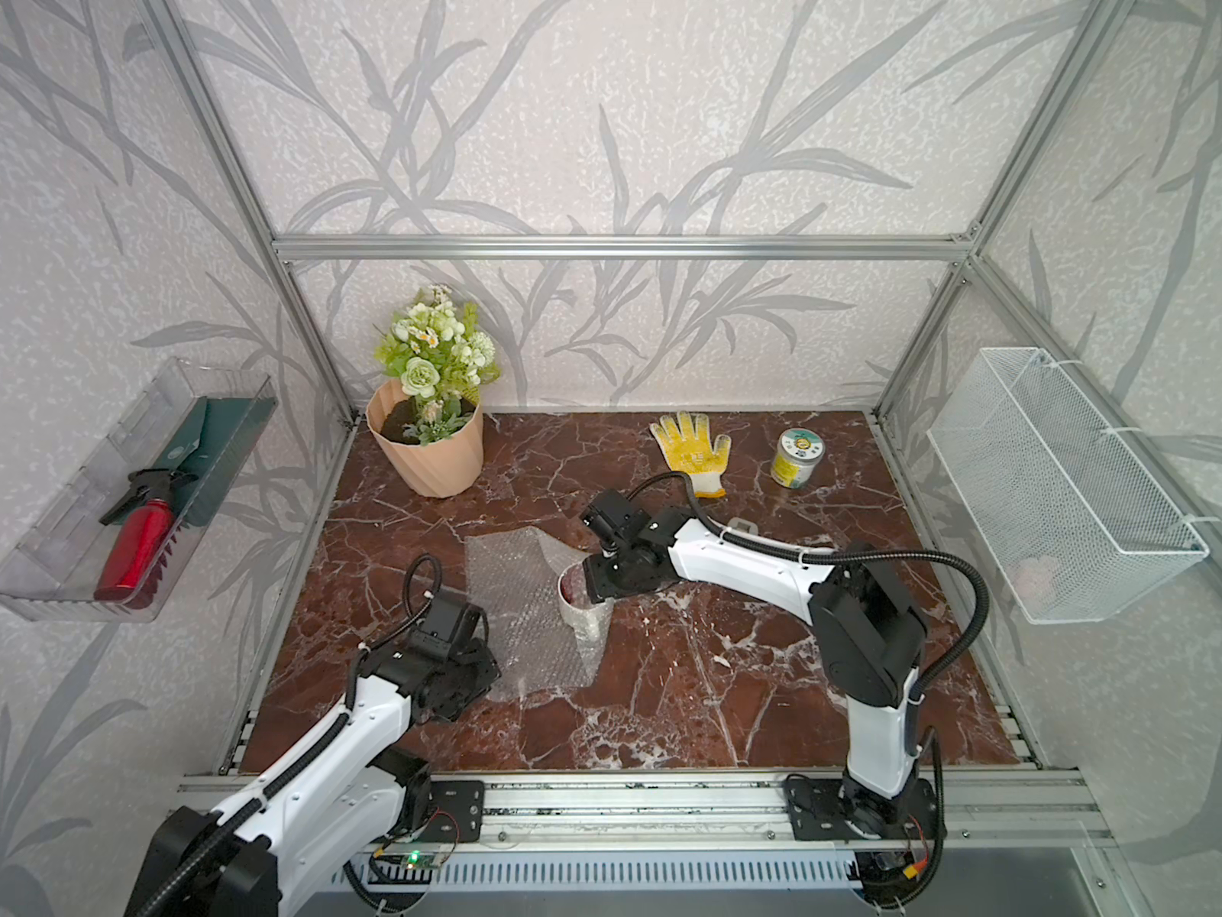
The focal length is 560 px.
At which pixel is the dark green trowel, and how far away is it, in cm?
(207, 445), 74.6 cm
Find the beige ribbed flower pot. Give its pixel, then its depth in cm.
(447, 469), 98.3 cm
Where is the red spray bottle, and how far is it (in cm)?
(127, 573), 57.3 cm
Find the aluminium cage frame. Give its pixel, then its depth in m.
(289, 251), 0.949 m
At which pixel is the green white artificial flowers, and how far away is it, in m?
(434, 345), 0.917 m
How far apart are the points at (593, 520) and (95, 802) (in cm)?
66.2
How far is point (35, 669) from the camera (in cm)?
58.3
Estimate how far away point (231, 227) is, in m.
0.881
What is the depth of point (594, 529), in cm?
74.6
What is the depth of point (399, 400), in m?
1.062
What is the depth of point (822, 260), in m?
1.011
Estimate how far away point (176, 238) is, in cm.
77.4
